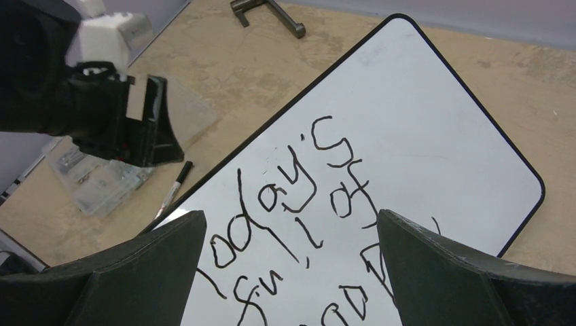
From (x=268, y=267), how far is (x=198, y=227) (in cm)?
16.7

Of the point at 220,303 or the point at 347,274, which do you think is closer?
the point at 220,303

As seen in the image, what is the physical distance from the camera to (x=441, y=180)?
0.335 meters

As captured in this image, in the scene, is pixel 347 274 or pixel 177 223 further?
pixel 347 274

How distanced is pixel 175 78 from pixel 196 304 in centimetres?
50.9

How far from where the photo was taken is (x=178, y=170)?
0.516 meters

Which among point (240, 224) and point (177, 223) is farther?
point (240, 224)

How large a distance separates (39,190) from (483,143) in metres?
0.740

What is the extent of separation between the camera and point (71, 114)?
270 mm

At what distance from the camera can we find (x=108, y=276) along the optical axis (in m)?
0.069

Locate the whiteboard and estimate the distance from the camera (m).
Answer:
(435, 122), 0.340 m

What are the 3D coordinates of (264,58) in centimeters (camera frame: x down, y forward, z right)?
(-22.8, 61.6, -6.1)

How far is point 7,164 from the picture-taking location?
59.0cm

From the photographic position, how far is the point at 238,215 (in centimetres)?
28.4

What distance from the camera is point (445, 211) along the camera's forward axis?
1.093ft

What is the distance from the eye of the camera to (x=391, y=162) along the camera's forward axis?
32.4 cm

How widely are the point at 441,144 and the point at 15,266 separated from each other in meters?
0.655

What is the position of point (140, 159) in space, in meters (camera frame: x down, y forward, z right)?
(-0.008, 0.315, -0.164)
